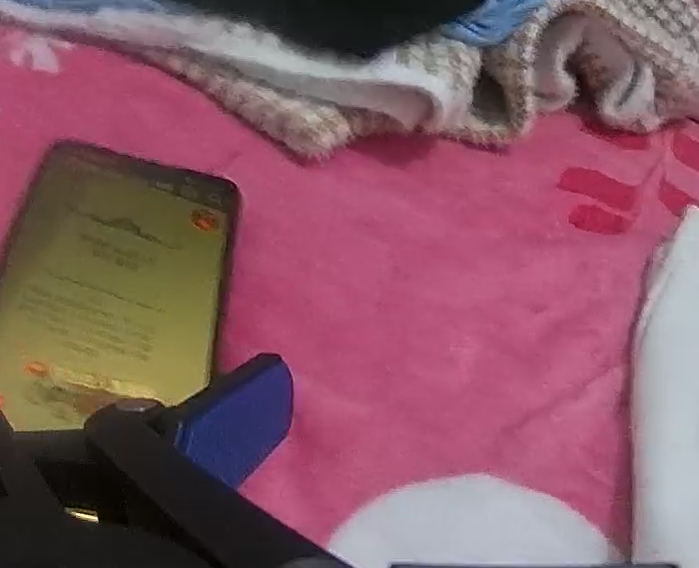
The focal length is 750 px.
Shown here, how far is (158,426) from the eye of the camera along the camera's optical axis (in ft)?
0.34

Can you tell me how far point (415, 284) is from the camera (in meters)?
0.28

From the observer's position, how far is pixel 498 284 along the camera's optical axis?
0.971ft

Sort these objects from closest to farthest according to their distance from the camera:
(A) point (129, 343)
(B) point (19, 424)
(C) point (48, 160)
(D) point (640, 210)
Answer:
1. (B) point (19, 424)
2. (A) point (129, 343)
3. (C) point (48, 160)
4. (D) point (640, 210)

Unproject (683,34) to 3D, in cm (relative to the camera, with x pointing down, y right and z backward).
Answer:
(-17.8, 23.5, -47.1)

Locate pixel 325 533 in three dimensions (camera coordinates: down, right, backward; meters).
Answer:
(0.067, -0.009, -0.192)

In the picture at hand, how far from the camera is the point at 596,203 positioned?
1.229ft

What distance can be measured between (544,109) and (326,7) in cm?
18.3

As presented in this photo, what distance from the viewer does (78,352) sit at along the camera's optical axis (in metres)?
0.20

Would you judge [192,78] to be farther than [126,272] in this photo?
Yes

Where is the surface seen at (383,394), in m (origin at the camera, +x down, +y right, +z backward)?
(0.035, 0.010, -0.235)

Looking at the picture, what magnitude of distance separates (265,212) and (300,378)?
78mm

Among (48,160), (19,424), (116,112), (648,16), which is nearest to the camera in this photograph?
(19,424)

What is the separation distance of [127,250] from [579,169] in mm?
268

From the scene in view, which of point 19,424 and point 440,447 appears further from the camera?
point 440,447

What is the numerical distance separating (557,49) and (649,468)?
27.1cm

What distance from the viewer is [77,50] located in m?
0.29

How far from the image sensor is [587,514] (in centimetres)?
22.4

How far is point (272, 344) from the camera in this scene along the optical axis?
9.24 inches

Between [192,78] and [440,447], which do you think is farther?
[192,78]

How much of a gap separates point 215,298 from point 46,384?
6.2 centimetres

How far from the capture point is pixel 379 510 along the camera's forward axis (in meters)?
0.20

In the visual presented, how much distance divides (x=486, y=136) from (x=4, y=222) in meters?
0.24
